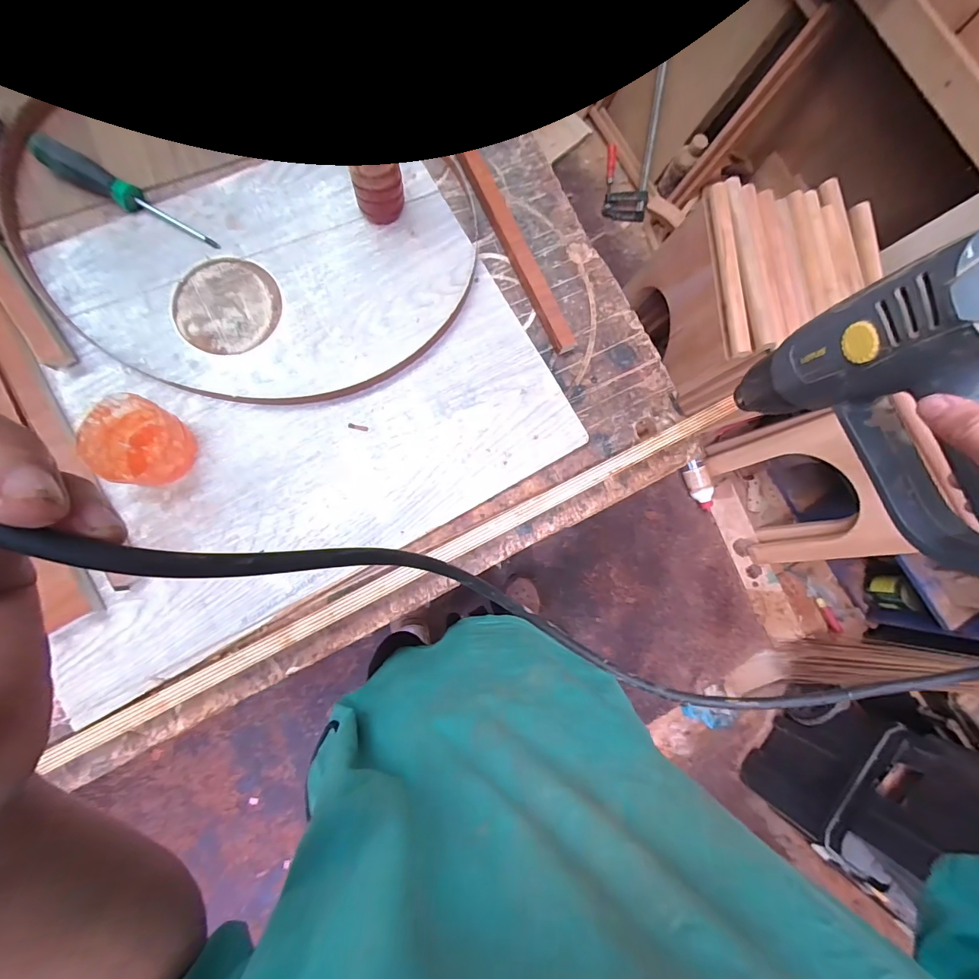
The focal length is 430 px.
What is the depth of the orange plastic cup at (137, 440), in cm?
43.2
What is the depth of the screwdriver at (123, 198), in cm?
47.4
